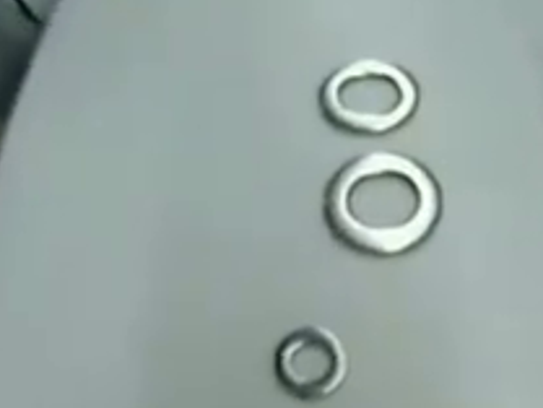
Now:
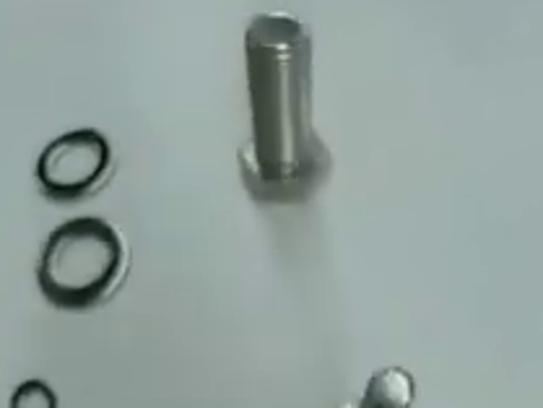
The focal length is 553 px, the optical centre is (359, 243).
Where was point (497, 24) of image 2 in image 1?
out of view
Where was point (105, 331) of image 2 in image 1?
[410, 285]
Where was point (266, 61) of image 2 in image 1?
out of view
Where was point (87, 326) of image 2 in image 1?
[387, 277]
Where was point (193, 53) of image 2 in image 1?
[489, 11]
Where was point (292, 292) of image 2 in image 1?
out of view
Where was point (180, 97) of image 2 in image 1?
[482, 52]
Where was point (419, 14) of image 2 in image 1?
out of view
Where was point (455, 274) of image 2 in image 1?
out of view
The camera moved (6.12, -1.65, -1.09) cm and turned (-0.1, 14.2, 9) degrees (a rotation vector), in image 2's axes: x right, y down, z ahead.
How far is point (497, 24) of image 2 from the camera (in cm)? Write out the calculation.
In image 1: out of view, so can't triangulate
Estimated depth ≈ 26.5 cm
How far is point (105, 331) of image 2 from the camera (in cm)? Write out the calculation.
In image 1: (410, 285)
Lens distortion: too large to triangulate
Estimated depth ≈ 16.7 cm
